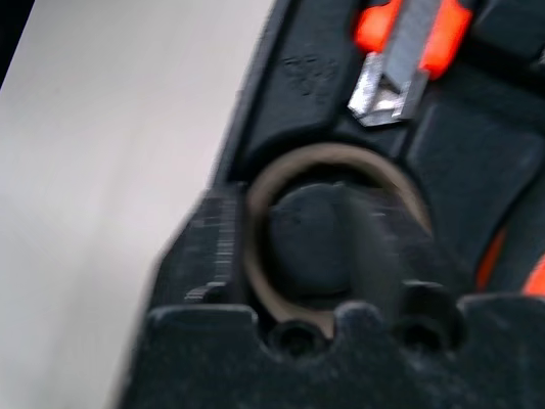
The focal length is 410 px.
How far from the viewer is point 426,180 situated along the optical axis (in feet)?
0.38

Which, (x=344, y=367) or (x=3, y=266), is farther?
(x=3, y=266)

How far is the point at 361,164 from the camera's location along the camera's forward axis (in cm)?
11.6

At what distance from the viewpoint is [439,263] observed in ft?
0.27

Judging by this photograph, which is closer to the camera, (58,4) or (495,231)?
(495,231)

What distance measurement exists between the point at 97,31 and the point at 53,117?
3.5 centimetres

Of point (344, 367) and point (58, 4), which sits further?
point (58, 4)

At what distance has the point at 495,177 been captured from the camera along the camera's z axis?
0.383ft

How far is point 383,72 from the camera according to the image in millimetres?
115

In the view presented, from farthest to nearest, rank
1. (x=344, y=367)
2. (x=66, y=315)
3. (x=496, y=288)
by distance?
(x=66, y=315), (x=496, y=288), (x=344, y=367)

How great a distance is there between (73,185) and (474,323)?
0.13m

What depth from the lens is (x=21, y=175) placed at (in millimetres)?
141

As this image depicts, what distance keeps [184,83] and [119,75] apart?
25 mm

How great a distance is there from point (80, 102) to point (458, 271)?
13.2 cm

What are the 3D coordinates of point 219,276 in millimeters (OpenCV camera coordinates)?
(-9, 13, 71)

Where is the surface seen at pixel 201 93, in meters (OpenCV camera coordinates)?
(-0.025, -0.039, 0.139)

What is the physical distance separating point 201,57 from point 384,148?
0.07 meters

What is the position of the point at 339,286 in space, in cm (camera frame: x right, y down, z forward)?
(1.8, 2.3, 11.3)

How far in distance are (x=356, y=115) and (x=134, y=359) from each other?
87mm

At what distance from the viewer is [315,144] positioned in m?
0.12

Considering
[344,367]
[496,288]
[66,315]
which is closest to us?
[344,367]

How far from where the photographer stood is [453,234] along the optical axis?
11.6 centimetres

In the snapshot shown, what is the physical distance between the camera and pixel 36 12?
143 mm
